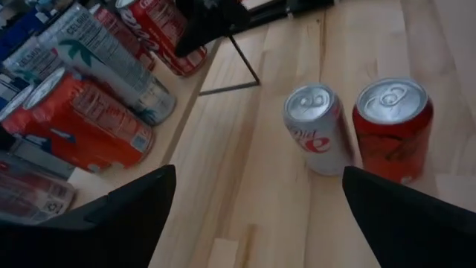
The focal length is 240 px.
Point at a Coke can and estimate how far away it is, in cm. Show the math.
Position in the image: (313, 114)
Endpoints: (293, 137), (346, 124)
Span in pixels = sqrt((346 - 293)^2 + (137 - 124)^2) = 55 px
True span ≈ 6.2 cm
Distance from the camera = focal length * true span / span in pixels = 240 * 6.2 / 55 = 27.1 cm
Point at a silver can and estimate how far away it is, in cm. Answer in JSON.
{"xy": [86, 47], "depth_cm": 23.9}
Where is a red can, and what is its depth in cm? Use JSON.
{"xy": [392, 112], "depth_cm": 21.0}
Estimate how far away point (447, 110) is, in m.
0.308
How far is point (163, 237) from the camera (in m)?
0.401
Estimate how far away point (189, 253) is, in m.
0.362
